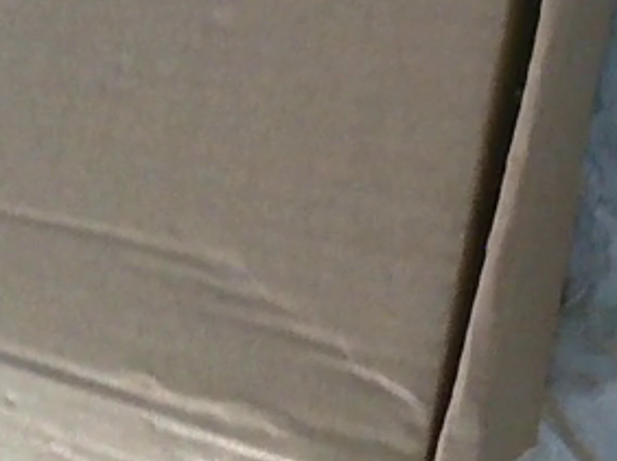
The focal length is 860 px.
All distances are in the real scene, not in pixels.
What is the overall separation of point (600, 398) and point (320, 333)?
0.056m

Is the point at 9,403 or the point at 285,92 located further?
the point at 9,403

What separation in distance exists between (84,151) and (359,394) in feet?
0.213

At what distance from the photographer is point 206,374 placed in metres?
0.135

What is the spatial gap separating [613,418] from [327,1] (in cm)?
8.5

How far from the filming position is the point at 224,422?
0.435 ft

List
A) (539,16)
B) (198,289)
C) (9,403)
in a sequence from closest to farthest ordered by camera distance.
(539,16) → (198,289) → (9,403)

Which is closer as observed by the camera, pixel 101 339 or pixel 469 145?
pixel 469 145

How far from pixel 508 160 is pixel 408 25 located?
25mm

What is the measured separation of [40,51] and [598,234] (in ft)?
0.339

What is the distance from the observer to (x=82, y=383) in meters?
0.148

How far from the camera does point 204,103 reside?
0.138m

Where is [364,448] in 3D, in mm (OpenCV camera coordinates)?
(8, 31, 120)

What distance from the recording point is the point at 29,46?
0.519 feet

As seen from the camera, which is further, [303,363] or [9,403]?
[9,403]

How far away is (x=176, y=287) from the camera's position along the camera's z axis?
13.9 centimetres

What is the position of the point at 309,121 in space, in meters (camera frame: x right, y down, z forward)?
(0.000, -0.016, 0.128)

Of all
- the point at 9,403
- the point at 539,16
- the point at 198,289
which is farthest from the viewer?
the point at 9,403

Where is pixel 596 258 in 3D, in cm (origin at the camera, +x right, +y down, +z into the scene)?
(5.1, 0.5, 14.7)

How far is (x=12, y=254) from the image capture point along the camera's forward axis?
0.518 feet

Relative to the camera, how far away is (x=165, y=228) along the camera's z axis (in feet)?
0.461

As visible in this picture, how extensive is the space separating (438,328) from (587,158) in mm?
53

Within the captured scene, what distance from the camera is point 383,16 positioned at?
123 mm
